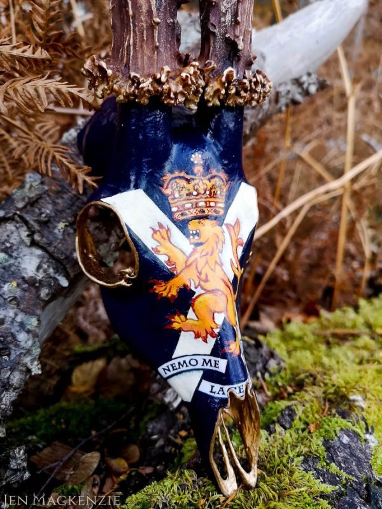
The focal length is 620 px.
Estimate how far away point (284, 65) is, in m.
0.331
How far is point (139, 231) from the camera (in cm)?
23.4
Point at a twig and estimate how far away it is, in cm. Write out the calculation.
Position in the image: (347, 168)
Opposite edges: (335, 307), (341, 48)
Size in pixels = √((341 - 335)² + (307 - 48)²) = 259 px
Actual size ≈ 17.0 cm
Depth = focal length · actual size / size in pixels = 620 · 17.0 / 259 = 40.7 cm
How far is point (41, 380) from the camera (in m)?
0.326
